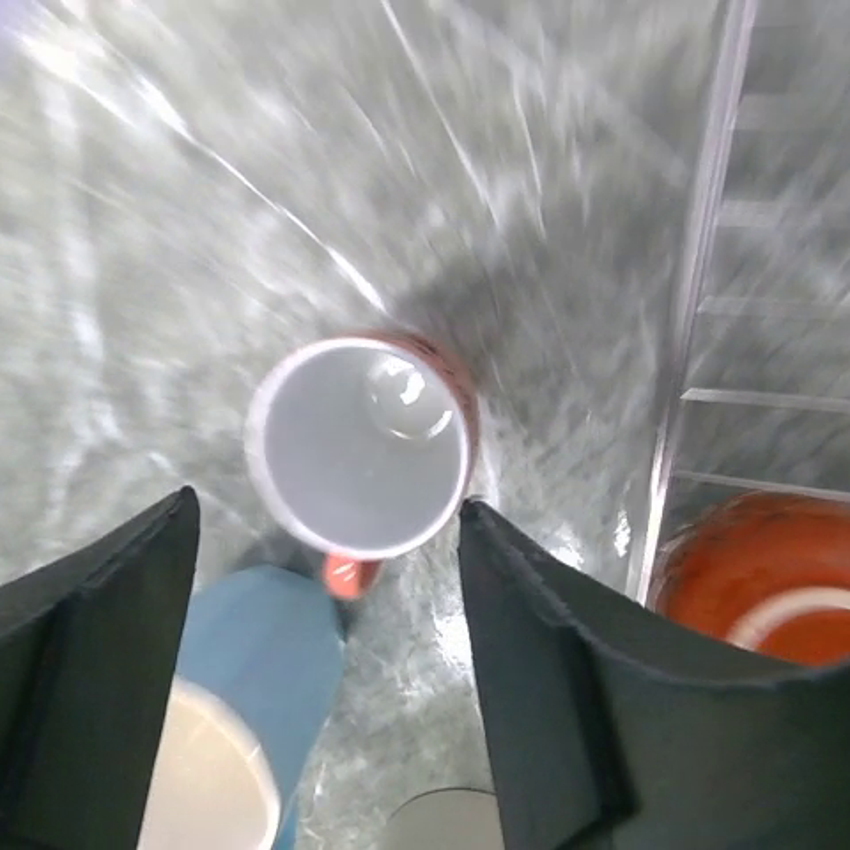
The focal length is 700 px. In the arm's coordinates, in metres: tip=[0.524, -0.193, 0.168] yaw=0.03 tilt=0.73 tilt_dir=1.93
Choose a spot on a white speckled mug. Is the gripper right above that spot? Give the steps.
White speckled mug: at (347, 500)
Spot straight below the gripper: (442, 404)
Offset right in the picture ≈ -0.018 m
Offset up in the picture ≈ -0.020 m
Picture right, in the arm's axes = (cos(yaw), sin(yaw)) = (cos(0.03), sin(0.03)) = (1.000, 0.030)
Picture up, in the arm's axes = (-sin(yaw), cos(yaw)) = (-0.030, 1.000)
Move = offset right × picture right + offset up × picture up = -0.018 × (1.000, 0.030) + (-0.020) × (-0.030, 1.000) = (-0.017, -0.021) m
Target = tip + move = (0.524, -0.193) + (-0.017, -0.021) = (0.507, -0.214) m
Distance to move = √((-0.017)² + (-0.021)²) = 0.027 m
Lined up (within 0.02 m)? 0.027 ≥ 0.02, so no
